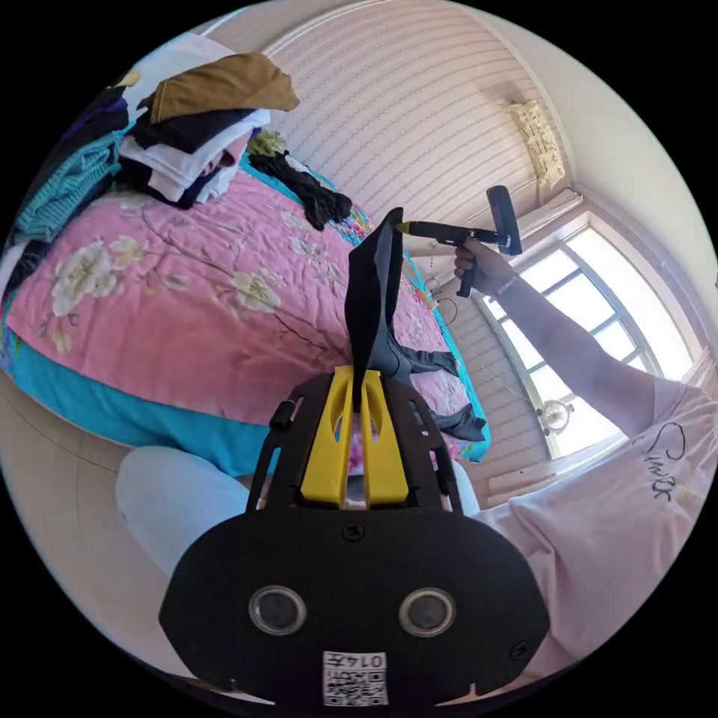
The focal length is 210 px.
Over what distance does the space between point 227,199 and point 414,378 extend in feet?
2.159

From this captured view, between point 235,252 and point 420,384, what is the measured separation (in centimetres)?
54.4

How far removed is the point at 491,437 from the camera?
134.3 centimetres

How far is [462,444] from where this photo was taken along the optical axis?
65.2 centimetres

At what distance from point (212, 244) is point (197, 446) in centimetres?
29.6

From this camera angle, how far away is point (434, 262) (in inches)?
71.30

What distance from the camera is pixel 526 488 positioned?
97.3cm

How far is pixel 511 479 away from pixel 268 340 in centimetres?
164.2

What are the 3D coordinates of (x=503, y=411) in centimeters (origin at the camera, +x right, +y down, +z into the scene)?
(106.6, 33.8, 134.5)

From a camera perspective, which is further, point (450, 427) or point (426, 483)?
point (450, 427)

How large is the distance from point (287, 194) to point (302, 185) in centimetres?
15.4

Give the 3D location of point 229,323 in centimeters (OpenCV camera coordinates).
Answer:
(-16.9, -5.5, 23.6)

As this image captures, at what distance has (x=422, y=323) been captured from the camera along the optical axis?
94.9cm

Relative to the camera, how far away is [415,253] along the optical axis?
189.3 cm

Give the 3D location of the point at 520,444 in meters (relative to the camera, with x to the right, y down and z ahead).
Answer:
(1.134, 0.558, 1.188)

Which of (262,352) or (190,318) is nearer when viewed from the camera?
(190,318)

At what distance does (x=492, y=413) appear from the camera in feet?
4.589

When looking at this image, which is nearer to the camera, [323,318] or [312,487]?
[312,487]

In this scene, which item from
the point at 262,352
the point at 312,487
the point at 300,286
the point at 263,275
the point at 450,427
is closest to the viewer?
the point at 312,487

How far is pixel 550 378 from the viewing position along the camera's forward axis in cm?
126.2

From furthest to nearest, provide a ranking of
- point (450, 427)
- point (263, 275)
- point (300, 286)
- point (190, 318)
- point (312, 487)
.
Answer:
point (450, 427)
point (300, 286)
point (263, 275)
point (190, 318)
point (312, 487)

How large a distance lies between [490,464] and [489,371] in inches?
28.73

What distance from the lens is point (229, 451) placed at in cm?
19.7
